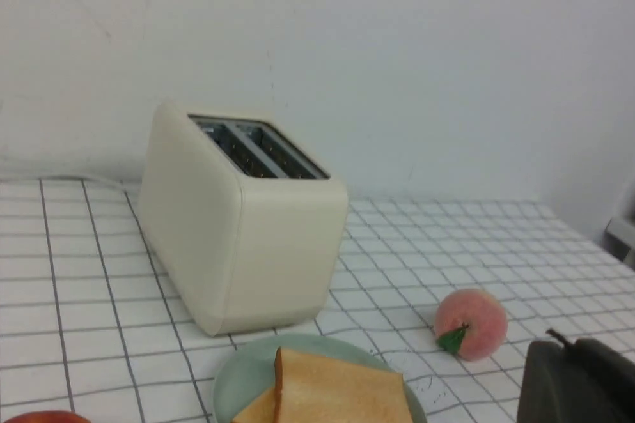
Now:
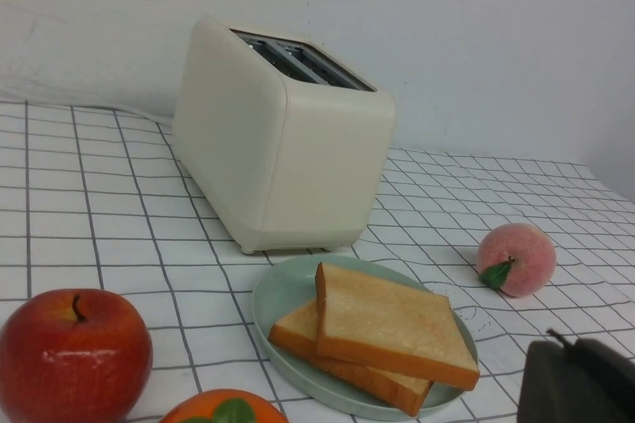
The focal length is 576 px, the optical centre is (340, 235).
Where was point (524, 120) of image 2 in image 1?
[484, 167]
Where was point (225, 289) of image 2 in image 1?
[187, 378]
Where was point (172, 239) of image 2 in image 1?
[137, 325]
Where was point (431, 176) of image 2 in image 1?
[395, 228]
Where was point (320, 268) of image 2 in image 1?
[278, 355]
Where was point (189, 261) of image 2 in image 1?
[153, 349]
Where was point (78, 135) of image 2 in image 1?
[47, 213]
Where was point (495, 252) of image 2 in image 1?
[450, 319]
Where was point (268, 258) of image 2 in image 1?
[231, 338]
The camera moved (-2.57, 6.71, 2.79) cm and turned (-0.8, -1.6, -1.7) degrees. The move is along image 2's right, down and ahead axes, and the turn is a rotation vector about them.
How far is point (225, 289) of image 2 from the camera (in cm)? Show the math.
Match in image 1: (187, 378)
Lens distortion: small
Corrected for the turn = (187, 378) rotated by (0.8, 1.6, 1.7) degrees = (201, 364)
Disparity in y = 364 - 289 = 75 px
Pixels from centre = 364 - 235 = 129 px
Depth = (focal length * move down - pixels from centre * move ahead) / disparity = (576 * 6.71 - 129 * 2.79) / 75 = (3864.96 - 359.91) / 75 = 3505.05 / 75 = 46.7 cm
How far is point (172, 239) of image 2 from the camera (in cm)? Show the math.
Match in image 1: (137, 325)
Lens distortion: small
Corrected for the turn = (137, 325) rotated by (0.8, 1.6, 1.7) degrees = (153, 310)
Disparity in y = 310 - 239 = 71 px
Pixels from centre = 310 - 235 = 75 px
Depth = (focal length * move down - pixels from centre * move ahead) / disparity = (576 * 6.71 - 75 * 2.79) / 71 = (3864.96 - 209.25) / 71 = 3655.71 / 71 = 51.5 cm
